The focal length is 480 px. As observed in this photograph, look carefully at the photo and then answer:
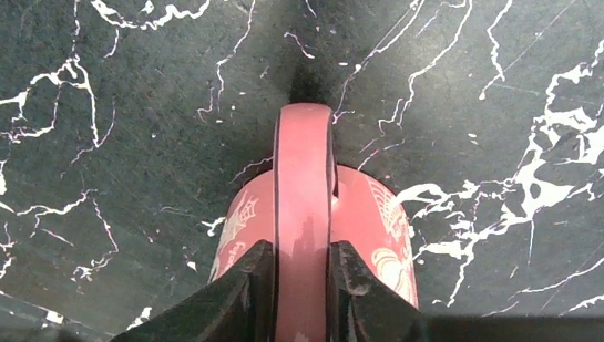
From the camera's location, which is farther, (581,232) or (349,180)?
(581,232)

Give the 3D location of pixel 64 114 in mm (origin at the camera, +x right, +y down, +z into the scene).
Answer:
(-95, -23, 198)

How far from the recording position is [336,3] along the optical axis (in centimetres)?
16.1

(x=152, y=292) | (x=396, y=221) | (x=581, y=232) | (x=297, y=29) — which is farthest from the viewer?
(x=152, y=292)

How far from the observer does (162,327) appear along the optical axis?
7.9 centimetres

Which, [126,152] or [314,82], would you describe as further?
[126,152]

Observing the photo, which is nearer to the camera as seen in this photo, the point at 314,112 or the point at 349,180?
the point at 314,112

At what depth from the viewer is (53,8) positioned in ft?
0.558

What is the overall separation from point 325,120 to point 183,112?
2.88 inches

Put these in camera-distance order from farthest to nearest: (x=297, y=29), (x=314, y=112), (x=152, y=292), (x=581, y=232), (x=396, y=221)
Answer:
(x=152, y=292)
(x=581, y=232)
(x=396, y=221)
(x=297, y=29)
(x=314, y=112)

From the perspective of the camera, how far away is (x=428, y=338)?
1.55 inches

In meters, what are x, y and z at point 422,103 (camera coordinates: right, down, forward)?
(0.046, -0.025, 0.181)

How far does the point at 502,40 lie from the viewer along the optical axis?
16.3 cm

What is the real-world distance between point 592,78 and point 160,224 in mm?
195

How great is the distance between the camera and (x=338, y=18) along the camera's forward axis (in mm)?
163

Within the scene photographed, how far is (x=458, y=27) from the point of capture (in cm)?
16.1

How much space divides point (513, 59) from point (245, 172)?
0.376 feet

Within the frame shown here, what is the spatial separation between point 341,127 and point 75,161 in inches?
4.61

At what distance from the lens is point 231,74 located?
0.181 meters

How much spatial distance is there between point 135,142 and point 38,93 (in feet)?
0.131

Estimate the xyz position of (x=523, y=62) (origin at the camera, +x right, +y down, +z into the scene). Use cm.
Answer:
(7.8, -3.8, 16.7)

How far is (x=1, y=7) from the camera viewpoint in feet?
0.564

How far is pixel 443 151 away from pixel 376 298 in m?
0.114
